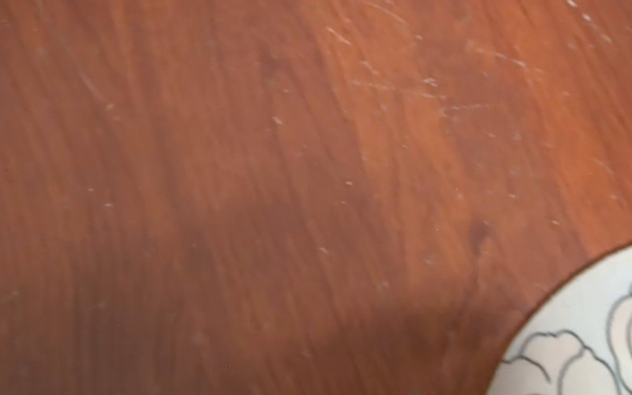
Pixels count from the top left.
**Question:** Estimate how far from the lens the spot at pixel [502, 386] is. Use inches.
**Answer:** 4.9 inches

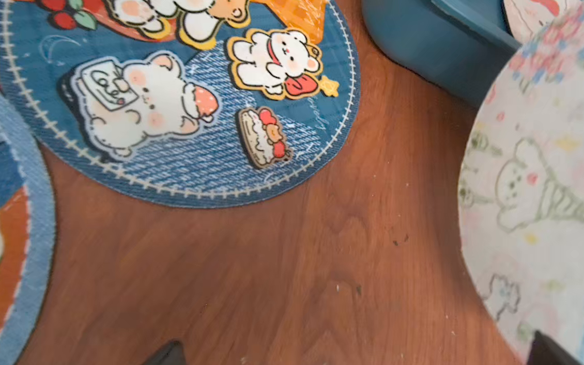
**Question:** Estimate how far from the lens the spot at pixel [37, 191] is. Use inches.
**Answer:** 6.2 inches

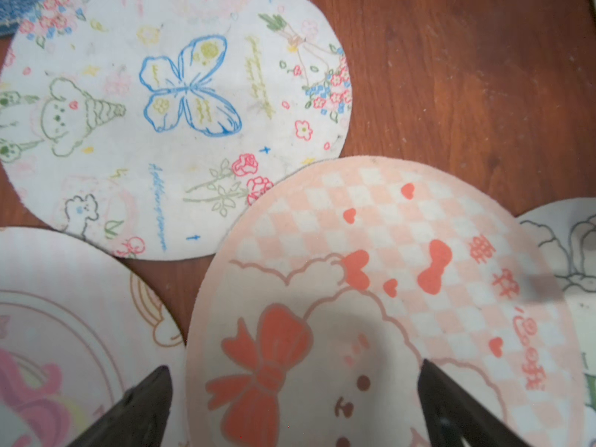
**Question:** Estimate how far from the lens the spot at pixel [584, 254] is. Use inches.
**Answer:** 5.1 inches

